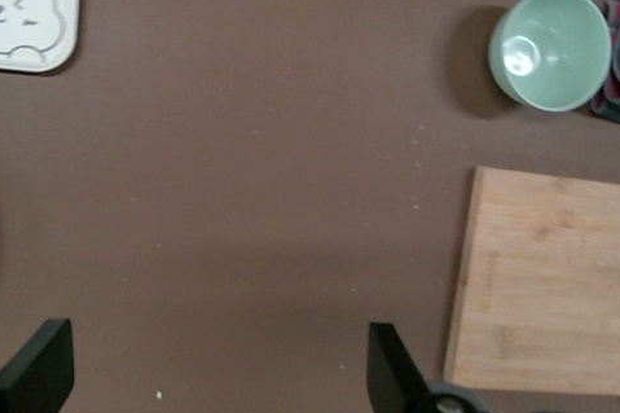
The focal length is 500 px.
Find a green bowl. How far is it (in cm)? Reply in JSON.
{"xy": [549, 49], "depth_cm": 52.4}
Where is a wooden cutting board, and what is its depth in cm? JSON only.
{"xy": [553, 308], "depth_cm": 54.7}
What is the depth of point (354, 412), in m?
0.53
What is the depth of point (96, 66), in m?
0.47
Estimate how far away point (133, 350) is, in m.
0.49
